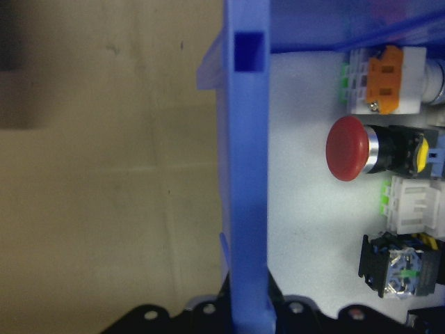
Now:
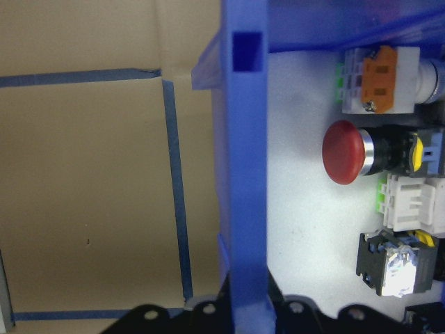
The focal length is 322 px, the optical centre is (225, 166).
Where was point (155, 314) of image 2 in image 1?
on the gripper
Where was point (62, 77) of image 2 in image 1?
out of view
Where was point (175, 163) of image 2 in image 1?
out of view
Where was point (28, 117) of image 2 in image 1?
out of view
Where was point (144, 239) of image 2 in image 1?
out of view
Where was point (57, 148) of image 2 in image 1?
out of view
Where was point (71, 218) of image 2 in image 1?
out of view
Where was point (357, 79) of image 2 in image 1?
moved
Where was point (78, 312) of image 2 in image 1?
out of view
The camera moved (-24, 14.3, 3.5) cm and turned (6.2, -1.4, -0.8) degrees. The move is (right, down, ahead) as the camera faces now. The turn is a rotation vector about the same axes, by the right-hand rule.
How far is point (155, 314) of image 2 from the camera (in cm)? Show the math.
Match in image 1: it moves with the camera, so can't triangulate
Depth by eye ≈ 10.9 cm
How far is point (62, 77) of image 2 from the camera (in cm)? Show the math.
Match in image 1: out of view, so can't triangulate
Depth by eye ≈ 29.8 cm
